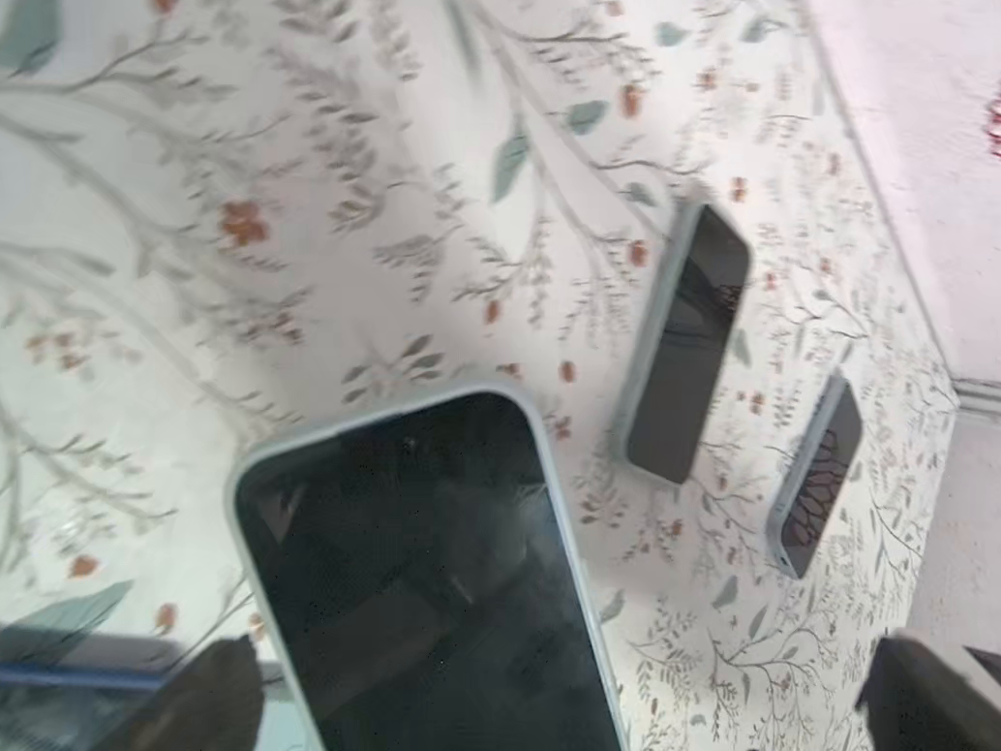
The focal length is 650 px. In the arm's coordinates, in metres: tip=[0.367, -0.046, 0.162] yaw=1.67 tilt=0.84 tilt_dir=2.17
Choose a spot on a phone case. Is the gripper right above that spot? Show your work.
Phone case: at (474, 384)
Where the gripper would land: (326, 523)
Offset right in the picture ≈ 0.026 m
Offset up in the picture ≈ 0.029 m
Picture right, in the arm's axes = (cos(yaw), sin(yaw)) = (cos(1.67), sin(1.67)) = (-0.099, 0.995)
Picture up, in the arm's axes = (-sin(yaw), cos(yaw)) = (-0.995, -0.099)
Move = offset right · picture right + offset up · picture up = 0.026 · (-0.099, 0.995) + 0.029 · (-0.995, -0.099) = (-0.031, 0.023) m
Goal = tip + move = (0.367, -0.046) + (-0.031, 0.023) = (0.336, -0.023) m
Length of the move = √((-0.031)² + 0.023²) = 0.039 m
Lined up (within 0.02 m)? 0.039 ≥ 0.02, so no
